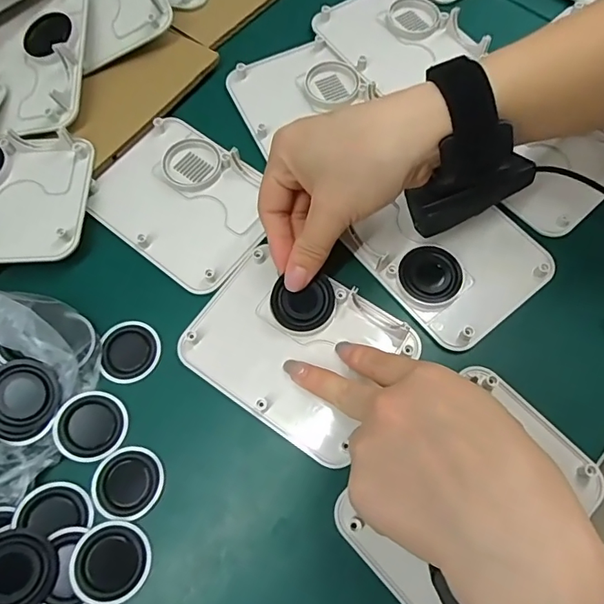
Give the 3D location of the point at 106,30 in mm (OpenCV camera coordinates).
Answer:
(-151, -210, 380)

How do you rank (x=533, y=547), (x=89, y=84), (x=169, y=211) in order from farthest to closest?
(x=89, y=84), (x=169, y=211), (x=533, y=547)

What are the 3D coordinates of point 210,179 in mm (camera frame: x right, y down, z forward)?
(-64, -87, 347)

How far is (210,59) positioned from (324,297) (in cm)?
21.9

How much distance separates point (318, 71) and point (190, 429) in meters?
0.281

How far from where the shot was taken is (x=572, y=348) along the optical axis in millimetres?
311

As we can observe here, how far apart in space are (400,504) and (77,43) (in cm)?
38.0

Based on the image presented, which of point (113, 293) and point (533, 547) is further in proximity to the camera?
point (113, 293)

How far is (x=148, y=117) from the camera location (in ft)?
1.181

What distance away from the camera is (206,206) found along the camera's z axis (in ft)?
1.114

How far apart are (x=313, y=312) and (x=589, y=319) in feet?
0.582

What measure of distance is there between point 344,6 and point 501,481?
0.381 metres

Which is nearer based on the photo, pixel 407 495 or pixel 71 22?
pixel 407 495

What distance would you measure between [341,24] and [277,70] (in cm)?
6.5

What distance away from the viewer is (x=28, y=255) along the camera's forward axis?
0.310m

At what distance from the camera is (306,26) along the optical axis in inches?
15.77

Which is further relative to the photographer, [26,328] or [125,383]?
[125,383]

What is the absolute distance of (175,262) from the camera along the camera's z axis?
323 mm

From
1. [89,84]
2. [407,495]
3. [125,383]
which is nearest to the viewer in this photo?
[407,495]

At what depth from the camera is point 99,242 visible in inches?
13.03

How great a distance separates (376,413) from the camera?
0.702 feet

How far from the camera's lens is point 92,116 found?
1.186ft

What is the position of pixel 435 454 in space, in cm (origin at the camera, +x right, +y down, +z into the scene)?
(5.2, 5.9, 19.1)
